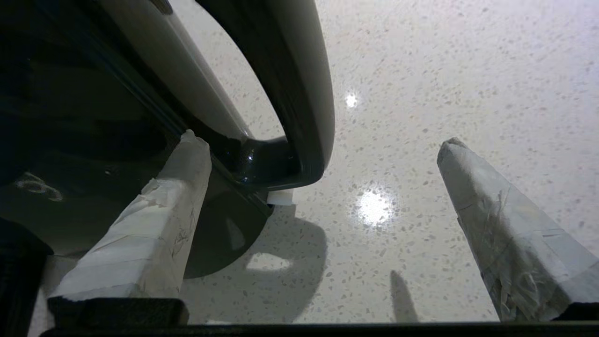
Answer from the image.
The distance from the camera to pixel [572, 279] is 0.064 metres.
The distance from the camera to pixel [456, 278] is 0.201 metres.
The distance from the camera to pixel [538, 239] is 0.073 metres.
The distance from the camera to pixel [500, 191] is 0.088 metres.
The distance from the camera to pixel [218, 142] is 0.137 metres.
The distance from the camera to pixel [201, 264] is 0.206 metres.
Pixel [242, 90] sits 0.303 metres from the camera.
